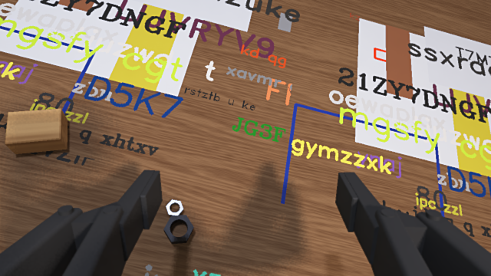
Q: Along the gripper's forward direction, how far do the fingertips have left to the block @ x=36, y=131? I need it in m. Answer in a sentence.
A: The approach depth from the fingertips to the block @ x=36, y=131 is about 0.065 metres.
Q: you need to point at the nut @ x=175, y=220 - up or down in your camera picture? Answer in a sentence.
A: Judging by the wrist camera, the tool tip reaches alignment with the nut @ x=175, y=220 by moving down.
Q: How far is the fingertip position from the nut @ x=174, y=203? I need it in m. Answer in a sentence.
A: The nut @ x=174, y=203 lies roughly 0.089 metres from the fingertips.
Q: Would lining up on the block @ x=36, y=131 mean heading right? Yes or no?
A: no
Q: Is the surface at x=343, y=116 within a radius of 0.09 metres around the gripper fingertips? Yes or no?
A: no
